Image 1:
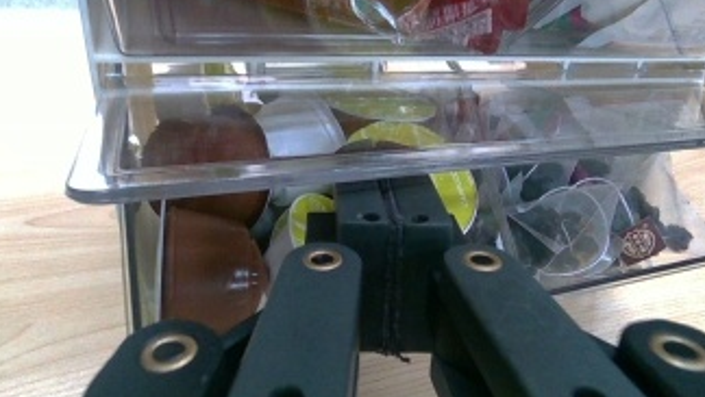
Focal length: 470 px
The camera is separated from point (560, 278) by 193 millimeters.
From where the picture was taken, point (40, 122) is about 281 millimeters away.
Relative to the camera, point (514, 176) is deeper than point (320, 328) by 161 millimeters.
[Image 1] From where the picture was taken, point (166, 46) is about 152 millimeters away.
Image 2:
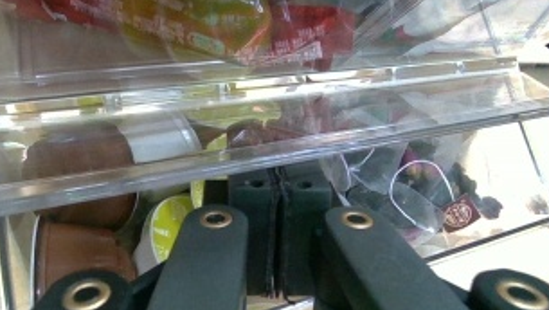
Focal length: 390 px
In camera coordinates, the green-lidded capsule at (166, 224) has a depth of 152 millimeters.
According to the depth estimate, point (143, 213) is 172 millimeters from the camera.
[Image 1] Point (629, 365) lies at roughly 60 millimeters from the camera.
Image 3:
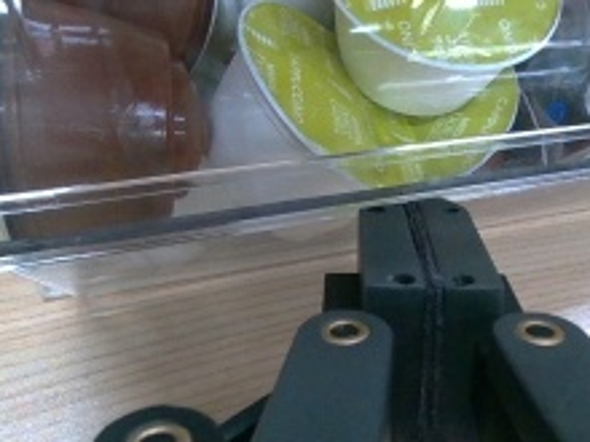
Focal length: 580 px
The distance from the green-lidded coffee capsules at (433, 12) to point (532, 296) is 108 millimeters.
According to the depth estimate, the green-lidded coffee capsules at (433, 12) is 117 millimeters from the camera.
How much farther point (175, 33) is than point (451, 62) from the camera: 24 millimeters.
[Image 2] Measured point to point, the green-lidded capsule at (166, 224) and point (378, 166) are 130 millimeters apart.
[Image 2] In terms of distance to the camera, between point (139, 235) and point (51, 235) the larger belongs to point (139, 235).
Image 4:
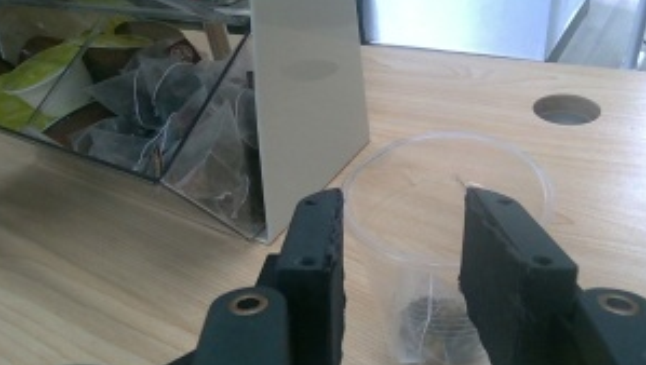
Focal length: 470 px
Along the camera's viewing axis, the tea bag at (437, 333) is 162 millimeters out.
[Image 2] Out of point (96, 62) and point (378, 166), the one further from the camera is point (378, 166).
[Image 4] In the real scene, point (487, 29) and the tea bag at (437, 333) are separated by 1798 millimeters, point to point.
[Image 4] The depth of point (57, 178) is 394 millimeters.
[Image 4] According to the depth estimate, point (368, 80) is 453 millimeters from the camera.
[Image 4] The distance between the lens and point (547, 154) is 312 millimeters.
